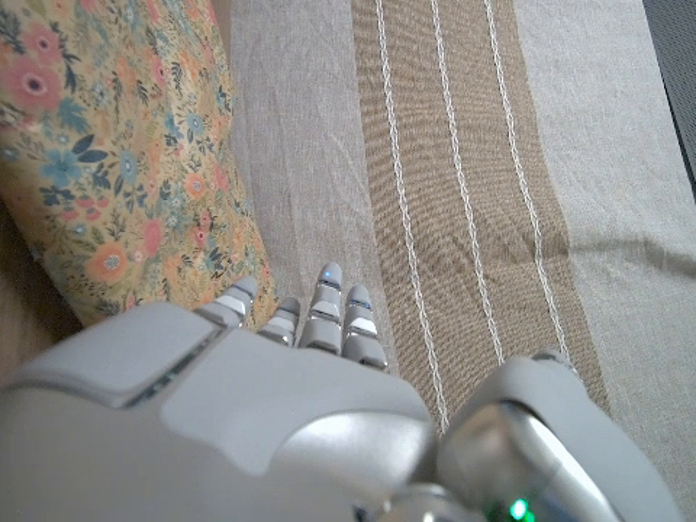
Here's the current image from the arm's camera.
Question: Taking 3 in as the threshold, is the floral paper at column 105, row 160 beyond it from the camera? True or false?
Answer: true

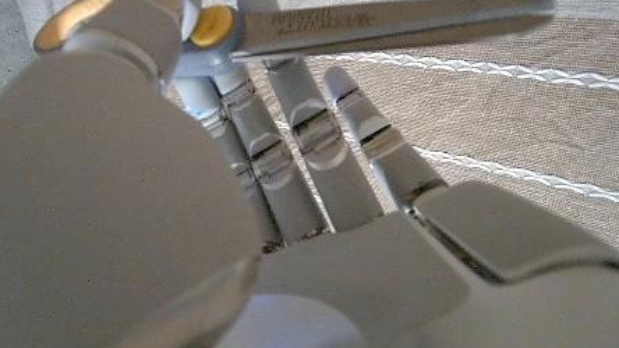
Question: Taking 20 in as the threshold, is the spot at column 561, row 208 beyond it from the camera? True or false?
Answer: false

